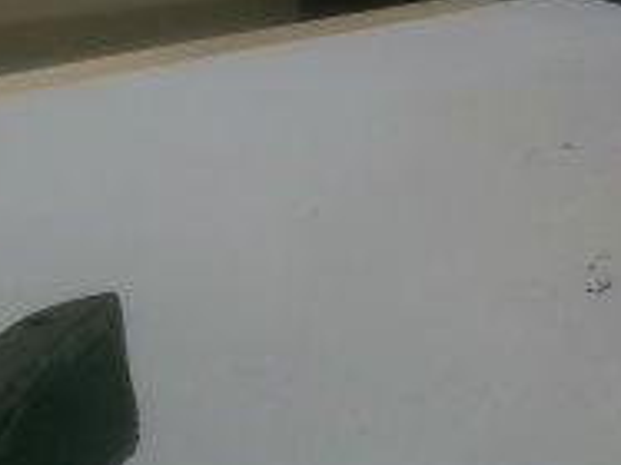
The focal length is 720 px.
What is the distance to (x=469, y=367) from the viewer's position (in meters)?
0.214

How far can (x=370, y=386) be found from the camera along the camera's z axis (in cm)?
20.7

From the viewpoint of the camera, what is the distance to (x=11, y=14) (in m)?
1.500

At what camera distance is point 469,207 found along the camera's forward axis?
0.303 m

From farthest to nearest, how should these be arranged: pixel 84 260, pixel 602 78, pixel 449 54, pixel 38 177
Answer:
1. pixel 449 54
2. pixel 602 78
3. pixel 38 177
4. pixel 84 260

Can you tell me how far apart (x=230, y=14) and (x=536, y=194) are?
5.391 feet

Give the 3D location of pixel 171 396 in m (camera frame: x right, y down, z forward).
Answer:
(-0.039, 0.046, 0.205)

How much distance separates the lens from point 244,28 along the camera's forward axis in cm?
188.9

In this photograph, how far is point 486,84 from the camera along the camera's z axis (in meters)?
0.440

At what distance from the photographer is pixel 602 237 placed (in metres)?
0.281

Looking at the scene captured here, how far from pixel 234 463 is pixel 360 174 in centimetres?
17.5

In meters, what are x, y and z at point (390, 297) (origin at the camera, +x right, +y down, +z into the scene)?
(0.028, 0.022, 0.245)

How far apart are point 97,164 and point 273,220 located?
0.314 feet

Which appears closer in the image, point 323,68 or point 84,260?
point 84,260

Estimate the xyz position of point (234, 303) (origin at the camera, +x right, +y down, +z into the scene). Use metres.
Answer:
(-0.025, 0.024, 0.244)

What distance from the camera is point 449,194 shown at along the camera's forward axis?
1.027ft

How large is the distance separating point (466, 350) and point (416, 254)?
5.8 centimetres

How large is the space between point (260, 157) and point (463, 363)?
6.44 inches

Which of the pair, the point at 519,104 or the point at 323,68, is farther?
the point at 323,68

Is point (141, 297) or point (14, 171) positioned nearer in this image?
point (141, 297)

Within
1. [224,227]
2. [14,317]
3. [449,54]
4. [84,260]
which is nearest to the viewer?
[14,317]

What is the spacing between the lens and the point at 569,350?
0.718ft

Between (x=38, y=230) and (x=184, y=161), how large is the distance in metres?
0.078
